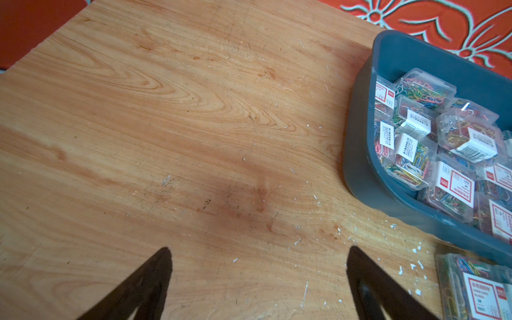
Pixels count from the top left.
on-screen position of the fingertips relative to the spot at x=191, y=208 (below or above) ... Below
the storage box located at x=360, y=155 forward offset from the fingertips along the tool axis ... 9.8cm
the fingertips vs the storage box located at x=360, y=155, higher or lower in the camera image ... Lower
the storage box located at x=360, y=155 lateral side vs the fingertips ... Right
